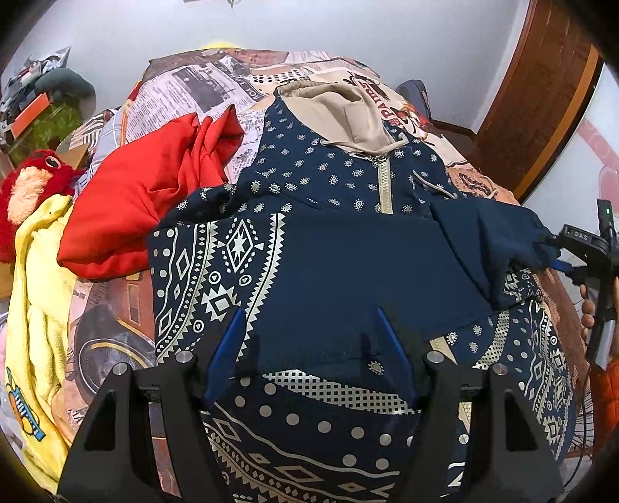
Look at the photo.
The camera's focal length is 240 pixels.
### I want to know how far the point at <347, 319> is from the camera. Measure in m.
Seen from the camera, the point at <347, 319> lies at a depth of 0.166 m.

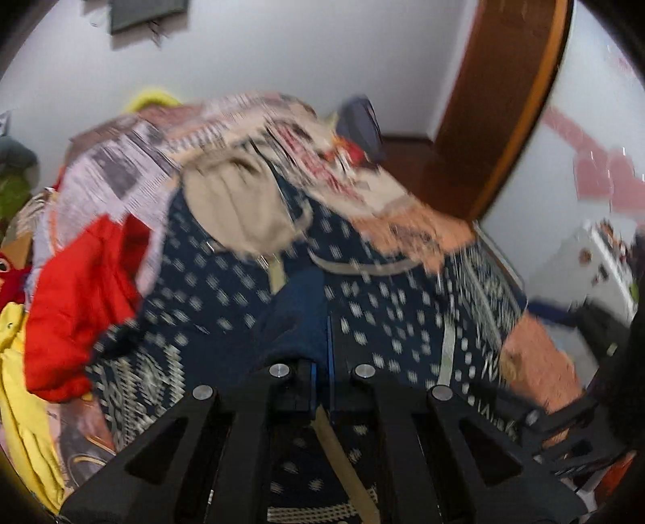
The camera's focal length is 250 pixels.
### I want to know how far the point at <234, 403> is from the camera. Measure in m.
Seen from the camera, the point at <234, 403> lies at a depth of 0.065 m.

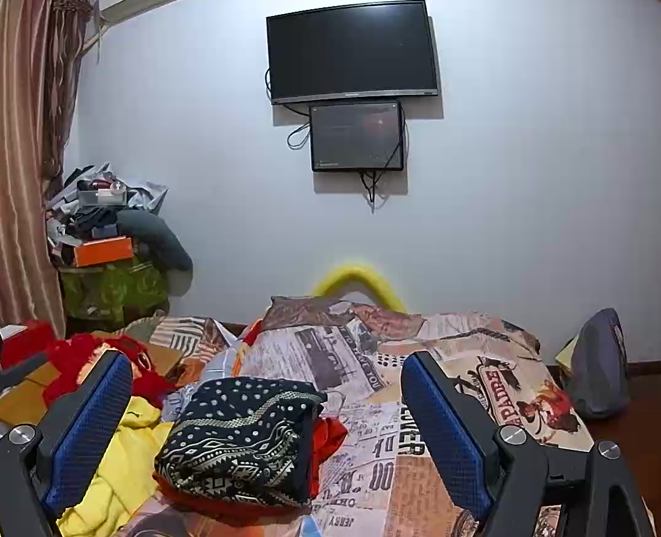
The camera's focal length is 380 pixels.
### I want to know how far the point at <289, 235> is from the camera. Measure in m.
Seen from the camera, the point at <289, 235> lies at a depth of 1.758 m.

